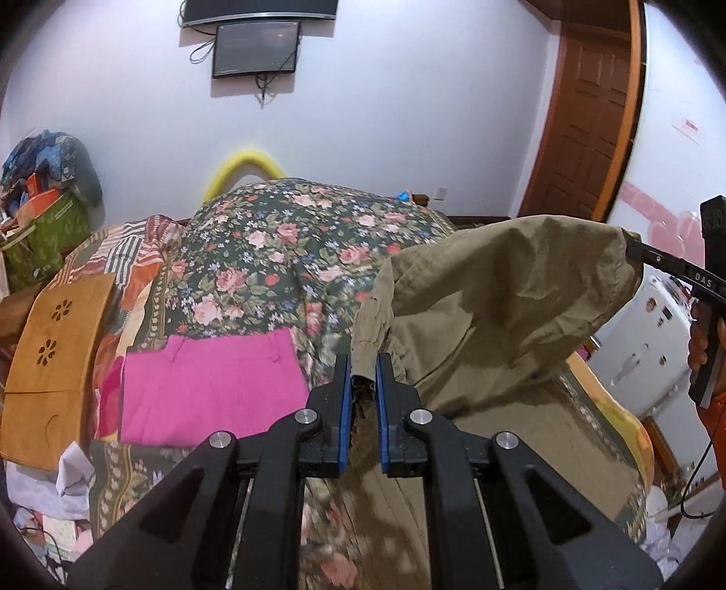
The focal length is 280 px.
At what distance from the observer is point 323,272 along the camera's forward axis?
51.0 cm

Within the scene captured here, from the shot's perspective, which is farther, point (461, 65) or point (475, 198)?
point (475, 198)

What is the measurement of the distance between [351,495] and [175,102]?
156.4cm

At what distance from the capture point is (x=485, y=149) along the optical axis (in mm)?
1714

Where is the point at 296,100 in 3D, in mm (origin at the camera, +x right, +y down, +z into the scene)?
(-341, -968, 1127)

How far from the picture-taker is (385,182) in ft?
5.39

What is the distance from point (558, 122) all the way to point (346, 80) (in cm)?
165.4

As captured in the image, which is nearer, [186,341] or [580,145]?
[186,341]

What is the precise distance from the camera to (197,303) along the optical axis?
439mm

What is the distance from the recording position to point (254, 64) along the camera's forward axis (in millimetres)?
867

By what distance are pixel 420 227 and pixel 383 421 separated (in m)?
0.59

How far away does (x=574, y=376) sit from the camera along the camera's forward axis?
14.81 inches

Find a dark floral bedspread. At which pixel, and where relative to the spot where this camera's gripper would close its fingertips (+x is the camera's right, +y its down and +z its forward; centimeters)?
[291, 253], offset (-14.6, -11.3, 40.8)

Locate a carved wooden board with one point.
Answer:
(53,358)

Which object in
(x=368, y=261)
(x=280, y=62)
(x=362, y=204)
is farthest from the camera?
(x=280, y=62)

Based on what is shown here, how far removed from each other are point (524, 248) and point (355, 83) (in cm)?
148.3

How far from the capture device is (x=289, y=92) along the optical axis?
1.08 metres

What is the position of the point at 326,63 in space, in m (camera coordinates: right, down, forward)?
(-0.191, -1.153, 1.039)

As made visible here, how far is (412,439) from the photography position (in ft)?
0.23
